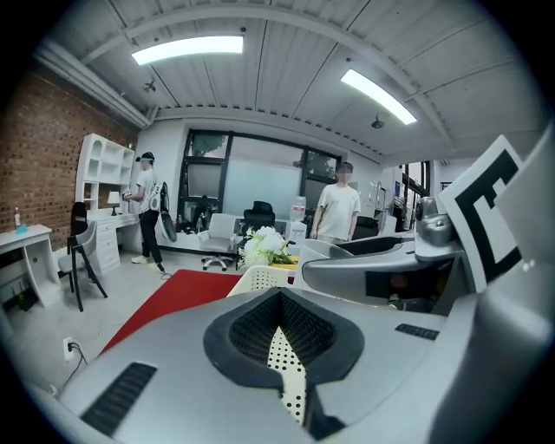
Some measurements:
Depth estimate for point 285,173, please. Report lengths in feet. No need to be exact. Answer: 9 feet
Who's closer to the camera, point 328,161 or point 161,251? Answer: Point 161,251
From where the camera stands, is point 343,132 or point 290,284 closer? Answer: Point 290,284
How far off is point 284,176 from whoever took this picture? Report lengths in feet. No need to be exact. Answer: 9 feet
